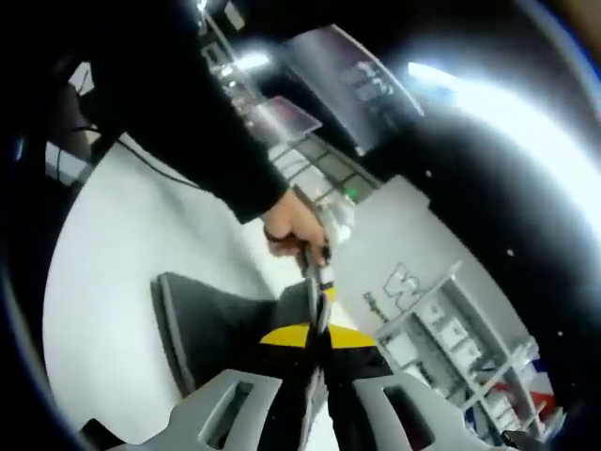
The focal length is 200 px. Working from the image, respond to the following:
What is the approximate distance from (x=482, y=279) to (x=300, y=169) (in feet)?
14.646

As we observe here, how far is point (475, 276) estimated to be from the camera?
2.187 meters

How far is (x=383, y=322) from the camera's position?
2.422 m

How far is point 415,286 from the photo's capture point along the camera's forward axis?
8.103 feet

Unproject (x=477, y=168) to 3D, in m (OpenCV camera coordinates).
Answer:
(2.053, -0.820, 1.762)

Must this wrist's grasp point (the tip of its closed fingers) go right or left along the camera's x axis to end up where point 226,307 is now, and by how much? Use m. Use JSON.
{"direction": "left", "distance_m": 0.116}

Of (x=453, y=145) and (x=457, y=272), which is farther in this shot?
(x=457, y=272)

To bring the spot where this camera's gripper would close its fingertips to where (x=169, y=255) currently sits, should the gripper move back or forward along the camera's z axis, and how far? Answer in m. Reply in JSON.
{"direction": "forward", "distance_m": 0.057}

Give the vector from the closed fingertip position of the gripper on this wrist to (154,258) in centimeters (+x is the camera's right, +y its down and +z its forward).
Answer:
(-17.6, -3.0, 2.9)

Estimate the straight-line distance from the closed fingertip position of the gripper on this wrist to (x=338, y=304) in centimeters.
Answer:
98.6

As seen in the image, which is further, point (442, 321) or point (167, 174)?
point (442, 321)

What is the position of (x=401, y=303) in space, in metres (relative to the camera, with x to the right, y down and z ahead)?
(1.215, 0.963, 2.445)

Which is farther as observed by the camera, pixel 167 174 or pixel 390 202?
pixel 390 202

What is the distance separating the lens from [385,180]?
142.97 inches

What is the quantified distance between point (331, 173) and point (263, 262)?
13.872ft

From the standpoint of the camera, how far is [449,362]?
6.080ft

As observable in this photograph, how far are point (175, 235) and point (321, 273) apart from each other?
10.57 inches

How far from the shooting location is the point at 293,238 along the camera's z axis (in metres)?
0.381

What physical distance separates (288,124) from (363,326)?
263.5cm

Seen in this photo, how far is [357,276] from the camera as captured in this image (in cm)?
280.7

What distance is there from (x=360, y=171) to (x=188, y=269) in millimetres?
4263

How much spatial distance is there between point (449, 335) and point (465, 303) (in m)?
0.494

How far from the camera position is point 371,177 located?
3.836 metres

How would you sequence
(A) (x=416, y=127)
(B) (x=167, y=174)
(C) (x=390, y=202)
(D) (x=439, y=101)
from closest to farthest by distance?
(B) (x=167, y=174), (D) (x=439, y=101), (A) (x=416, y=127), (C) (x=390, y=202)

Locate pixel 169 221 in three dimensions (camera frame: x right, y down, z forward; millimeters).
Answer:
(-196, -18, 220)

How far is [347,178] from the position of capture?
13.788 feet

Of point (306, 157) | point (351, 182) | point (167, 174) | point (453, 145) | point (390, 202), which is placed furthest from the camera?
point (306, 157)
